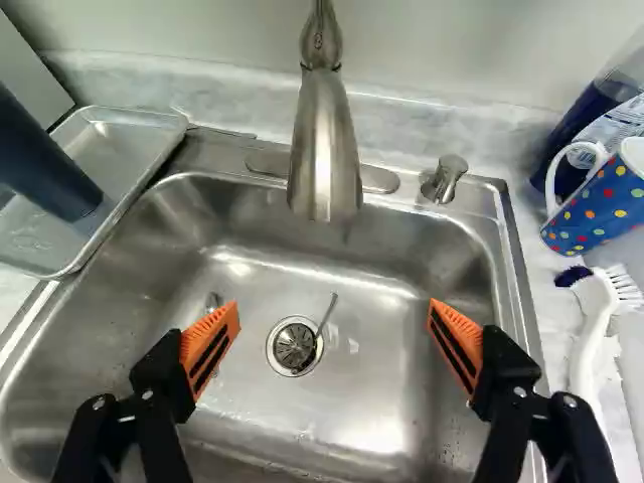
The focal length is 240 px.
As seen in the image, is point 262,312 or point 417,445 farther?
point 262,312

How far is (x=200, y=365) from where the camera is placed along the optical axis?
132 mm

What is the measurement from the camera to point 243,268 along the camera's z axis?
1.760ft

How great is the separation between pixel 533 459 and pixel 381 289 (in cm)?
32.8

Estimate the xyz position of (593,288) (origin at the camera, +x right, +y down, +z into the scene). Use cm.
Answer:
(31.7, 4.4, 28.3)

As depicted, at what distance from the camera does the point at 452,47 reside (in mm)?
319

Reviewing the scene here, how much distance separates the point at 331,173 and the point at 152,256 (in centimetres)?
40.6

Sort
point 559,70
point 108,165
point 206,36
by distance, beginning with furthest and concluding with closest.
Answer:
point 108,165 > point 206,36 > point 559,70

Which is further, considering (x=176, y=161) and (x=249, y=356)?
(x=249, y=356)

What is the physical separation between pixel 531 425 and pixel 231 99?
52.5 cm

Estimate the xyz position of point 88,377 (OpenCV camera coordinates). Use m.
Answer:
(-0.317, 0.165, 0.306)

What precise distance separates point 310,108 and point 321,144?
0.029 m

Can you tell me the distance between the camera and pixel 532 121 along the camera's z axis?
1.158 ft

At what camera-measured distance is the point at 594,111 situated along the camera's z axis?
0.879ft

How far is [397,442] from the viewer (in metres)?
0.395

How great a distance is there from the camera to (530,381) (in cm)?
10.8

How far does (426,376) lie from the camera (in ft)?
1.373

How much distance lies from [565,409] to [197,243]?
1.818ft

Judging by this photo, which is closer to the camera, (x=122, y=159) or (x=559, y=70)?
(x=559, y=70)

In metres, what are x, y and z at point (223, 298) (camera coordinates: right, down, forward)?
(-0.228, 0.100, 0.511)

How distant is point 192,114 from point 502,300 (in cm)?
59.2

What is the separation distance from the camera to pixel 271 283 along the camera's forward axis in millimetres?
527

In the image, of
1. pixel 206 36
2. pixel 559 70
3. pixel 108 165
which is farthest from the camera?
pixel 108 165
